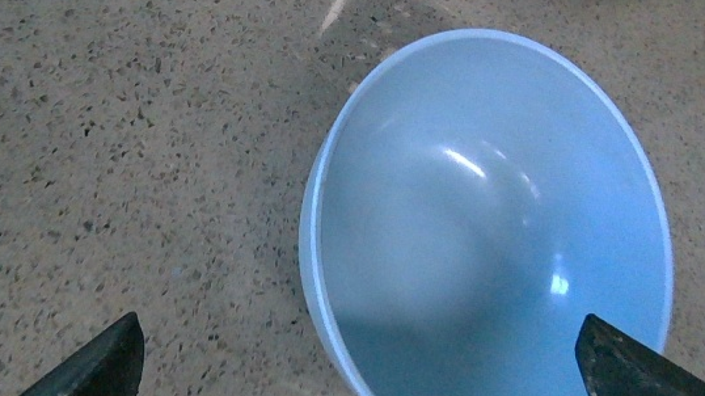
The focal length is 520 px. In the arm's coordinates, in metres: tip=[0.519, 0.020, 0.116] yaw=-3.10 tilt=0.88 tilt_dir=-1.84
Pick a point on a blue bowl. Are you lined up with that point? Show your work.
Blue bowl: at (484, 209)
Going straight down, the gripper lands at: (239, 354)
Gap right in the picture ≈ 0.098 m
Gap up in the picture ≈ 0.061 m
Picture right, in the arm's axes = (cos(yaw), sin(yaw)) = (cos(-3.10), sin(-3.10)) = (-0.999, -0.042)
Picture up, in the arm's axes = (-sin(yaw), cos(yaw)) = (0.042, -0.999)
Move = gap right × picture right + gap up × picture up = 0.098 × (-0.999, -0.042) + 0.061 × (0.042, -0.999) = (-0.095, -0.065) m
Target = tip + move = (0.519, 0.020) + (-0.095, -0.065) = (0.424, -0.045) m
Distance to move = √((-0.095)² + (-0.065)²) = 0.115 m
Lined up (within 0.02 m)? 0.115 ≥ 0.02, so no
